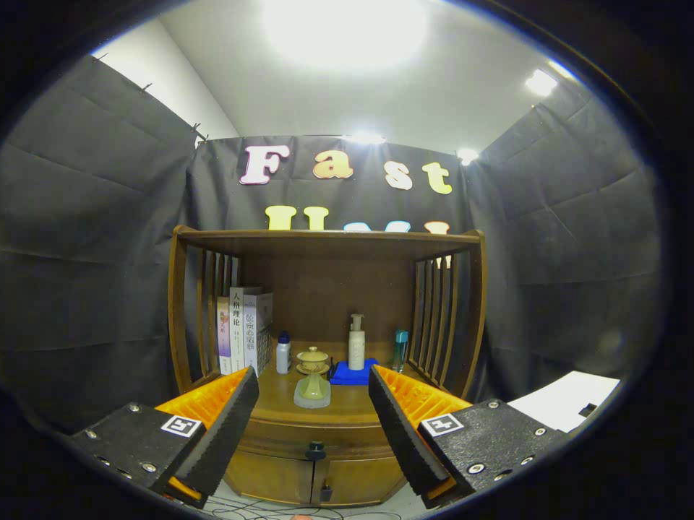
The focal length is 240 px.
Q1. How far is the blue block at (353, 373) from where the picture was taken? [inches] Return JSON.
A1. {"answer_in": 21.3}

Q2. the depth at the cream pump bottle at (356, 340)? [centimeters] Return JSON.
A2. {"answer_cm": 59.0}

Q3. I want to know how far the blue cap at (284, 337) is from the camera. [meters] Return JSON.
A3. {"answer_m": 0.549}

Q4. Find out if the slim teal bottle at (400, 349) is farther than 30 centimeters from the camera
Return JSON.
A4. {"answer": true}

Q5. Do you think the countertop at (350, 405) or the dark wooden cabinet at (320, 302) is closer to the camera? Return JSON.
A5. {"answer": "countertop"}

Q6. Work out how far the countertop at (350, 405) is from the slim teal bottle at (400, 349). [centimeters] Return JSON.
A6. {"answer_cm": 24.4}

